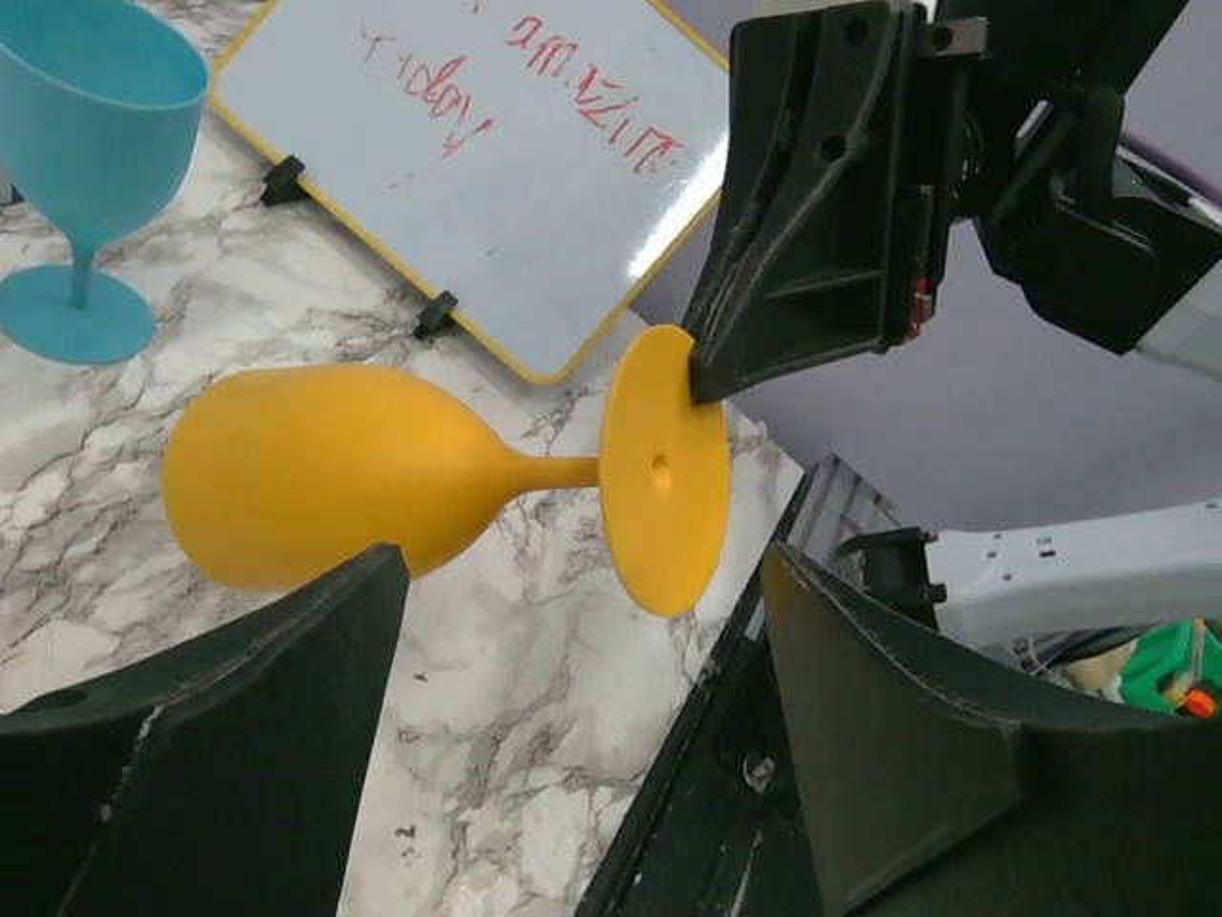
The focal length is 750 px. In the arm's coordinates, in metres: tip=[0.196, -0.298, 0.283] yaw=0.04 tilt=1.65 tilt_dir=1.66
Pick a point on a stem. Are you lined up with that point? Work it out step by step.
Stem: pixel (83, 256)
Spot straight below the gripper: (263, 899)
Gap right in the image ≈ -0.191 m
Gap up in the image ≈ 0.260 m
Image right, in the arm's axes = (cos(yaw), sin(yaw)) = (cos(0.04), sin(0.04)) = (0.999, 0.040)
Image up, in the arm's axes = (-sin(yaw), cos(yaw)) = (-0.040, 0.999)
Move = gap right × image right + gap up × image up = -0.191 × (0.999, 0.040) + 0.260 × (-0.040, 0.999) = (-0.201, 0.252) m
Target = tip + move = (0.196, -0.298) + (-0.201, 0.252) = (-0.005, -0.046) m
Length of the move = √((-0.201)² + 0.252²) = 0.322 m
Lined up (within 0.02 m)? 0.322 ≥ 0.02, so no
